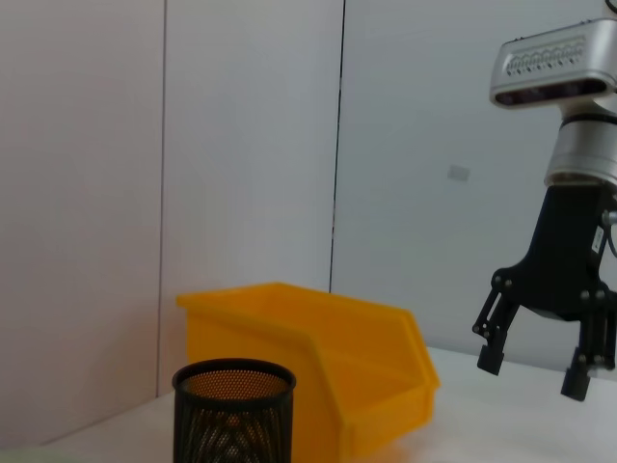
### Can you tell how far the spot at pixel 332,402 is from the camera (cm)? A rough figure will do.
Approx. 44 cm

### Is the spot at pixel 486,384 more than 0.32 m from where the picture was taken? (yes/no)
Yes

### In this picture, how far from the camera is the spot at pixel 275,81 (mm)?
Approx. 767 mm

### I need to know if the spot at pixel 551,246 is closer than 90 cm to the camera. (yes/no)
Yes

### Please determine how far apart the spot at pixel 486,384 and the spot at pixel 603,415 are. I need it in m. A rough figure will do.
Approx. 0.13 m

